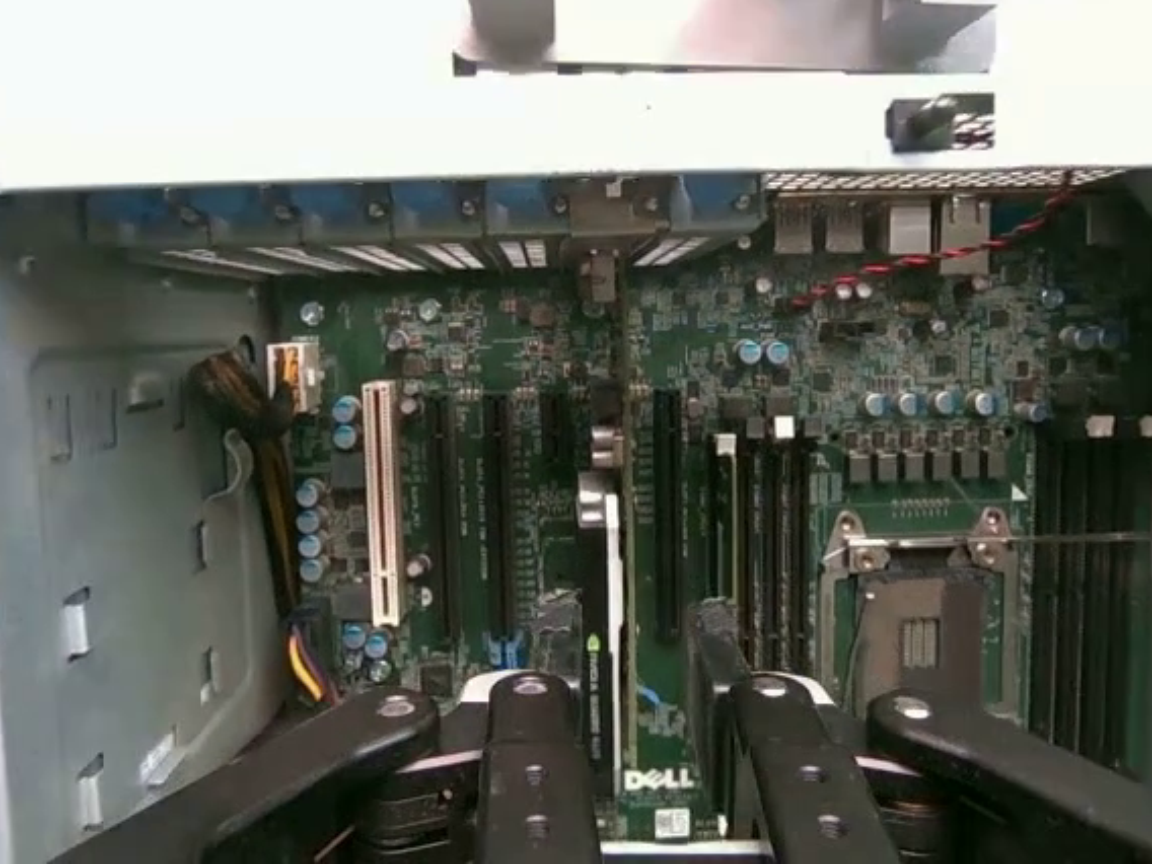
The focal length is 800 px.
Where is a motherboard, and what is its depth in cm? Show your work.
Location: (808, 428)
Opposite edges: (306, 589), (1037, 471)
Size in the image = sqrt((1037 - 306)**2 + (589 - 471)**2) = 740 px
Actual size ~ 27.7 cm
Distance = focal length * actual size / size in the image = 800 * 27.7 / 740 = 29.9 cm
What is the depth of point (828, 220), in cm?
27.6
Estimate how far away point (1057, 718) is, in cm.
30.6
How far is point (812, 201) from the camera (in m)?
0.265
